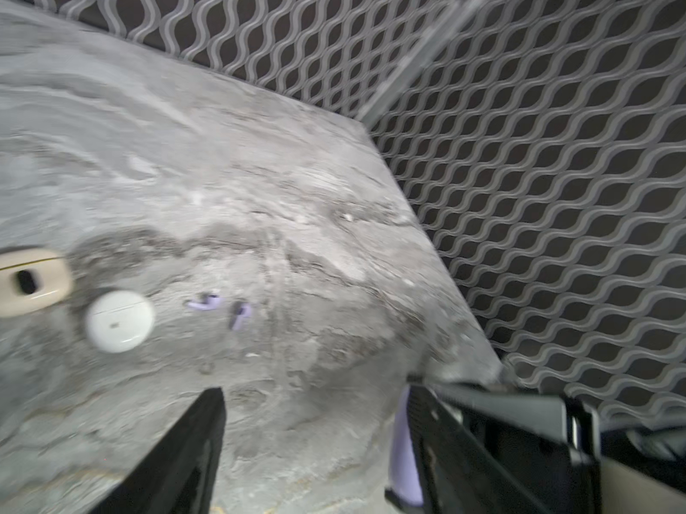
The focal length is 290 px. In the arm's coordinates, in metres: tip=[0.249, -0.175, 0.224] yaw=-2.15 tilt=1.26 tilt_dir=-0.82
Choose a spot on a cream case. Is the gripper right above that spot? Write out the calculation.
Cream case: pixel (20, 281)
Spot straight below the gripper: (154, 469)
Offset right in the image ≈ -0.133 m
Offset up in the image ≈ 0.097 m
Image right, in the arm's axes = (cos(yaw), sin(yaw)) = (cos(-2.15), sin(-2.15)) = (-0.547, -0.837)
Image up, in the arm's axes = (-sin(yaw), cos(yaw)) = (0.837, -0.547)
Move = offset right × image right + offset up × image up = -0.133 × (-0.547, -0.837) + 0.097 × (0.837, -0.547) = (0.154, 0.058) m
Goal = tip + move = (0.249, -0.175) + (0.154, 0.058) = (0.403, -0.117) m
Length of the move = √(0.154² + 0.058²) = 0.165 m
Lined up (within 0.02 m)? 0.165 ≥ 0.02, so no
